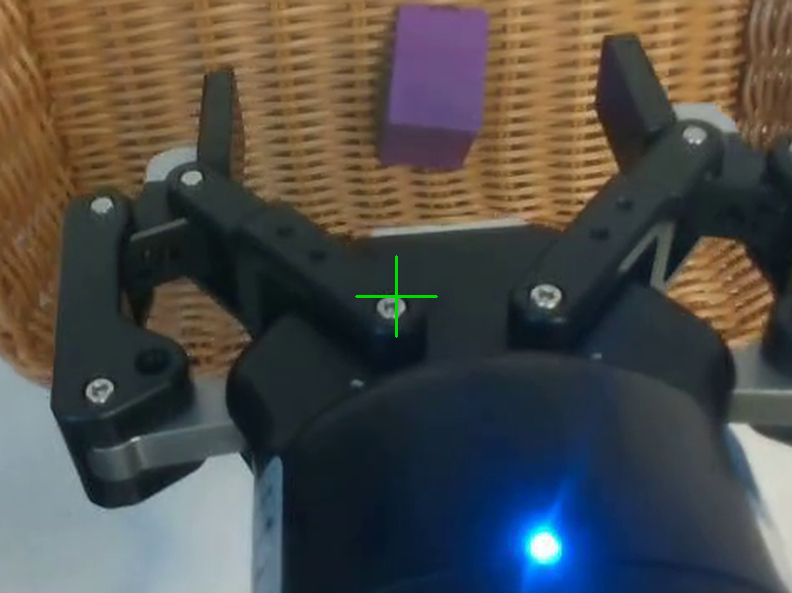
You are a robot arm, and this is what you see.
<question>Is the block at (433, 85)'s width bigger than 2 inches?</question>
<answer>no</answer>
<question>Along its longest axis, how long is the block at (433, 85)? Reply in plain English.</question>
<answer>2.3 inches, roughly.</answer>
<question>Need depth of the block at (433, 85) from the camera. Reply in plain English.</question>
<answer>The block at (433, 85) sits about 13.1 inches away.</answer>
